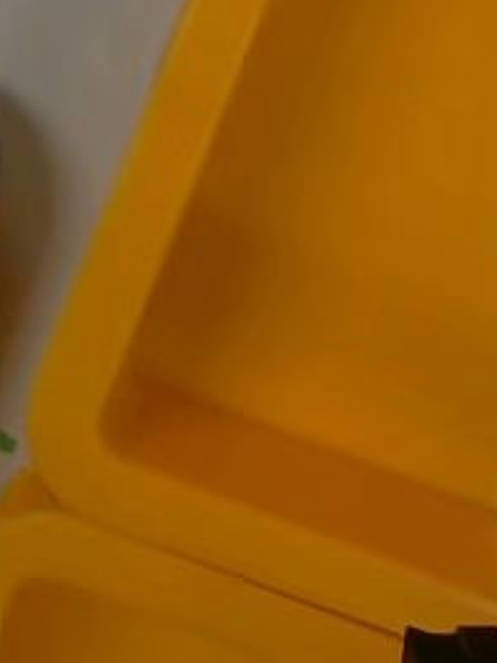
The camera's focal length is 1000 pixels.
Comparing how far point (227, 619) and point (468, 116) are from the camera, the nearer is point (227, 619).
The direct distance between point (199, 3) and point (402, 561) works out to 135 millimetres.
Seen from the camera, point (199, 3) lies at a depth of 206 millimetres.
